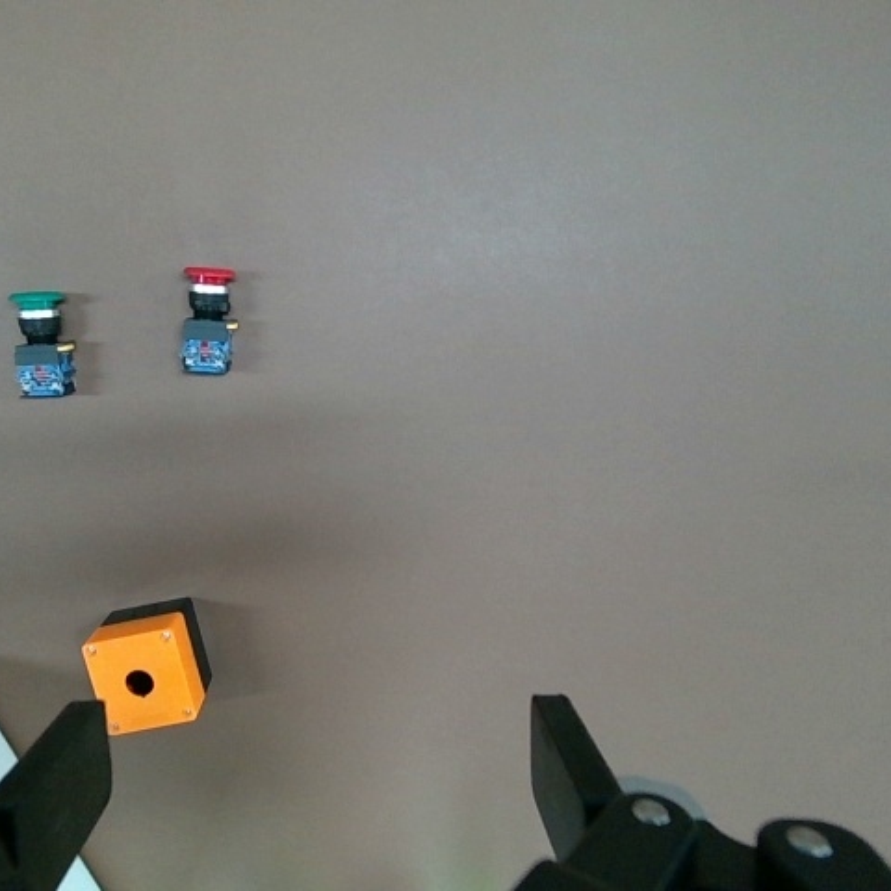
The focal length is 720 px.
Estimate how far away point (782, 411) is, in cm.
57.1
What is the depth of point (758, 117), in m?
0.529
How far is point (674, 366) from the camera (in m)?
0.564
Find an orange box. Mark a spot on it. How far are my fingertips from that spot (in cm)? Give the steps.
Where the fingertips would meet: pixel (320, 710), depth ≈ 16.4 cm
Orange box: pixel (147, 663), depth ≈ 54.1 cm
Forward = object depth - fingertip depth = 54.1 - 16.4 = 37.7 cm
Right of the fingertips ≈ -15.6 cm
Down from the fingertips ≈ 10.3 cm
Straight-line distance = √(forward² + right² + down²) = √(37.7² + (-15.6)² + 10.3²) = 42.1 cm
